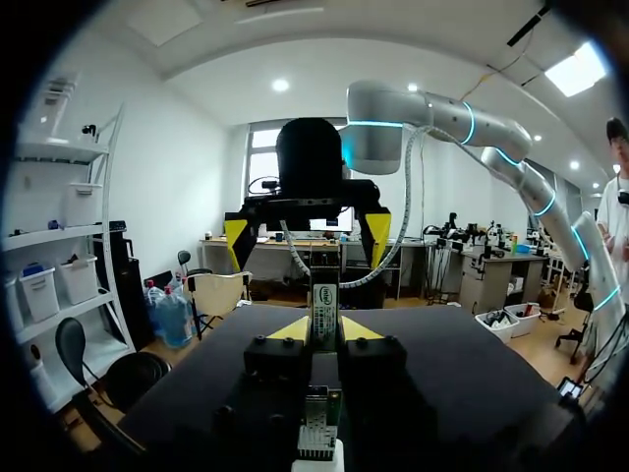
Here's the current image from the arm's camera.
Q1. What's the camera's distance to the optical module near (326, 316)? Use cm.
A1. 11.4 centimetres, roughly.

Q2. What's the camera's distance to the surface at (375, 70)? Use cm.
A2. 153.2 centimetres, roughly.

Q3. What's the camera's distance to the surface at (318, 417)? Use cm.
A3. 10.8 centimetres, roughly.

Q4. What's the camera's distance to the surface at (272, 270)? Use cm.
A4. 299.1 centimetres, roughly.

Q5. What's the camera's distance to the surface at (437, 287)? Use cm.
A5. 227.5 centimetres, roughly.

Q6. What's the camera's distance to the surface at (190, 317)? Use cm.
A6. 136.6 centimetres, roughly.

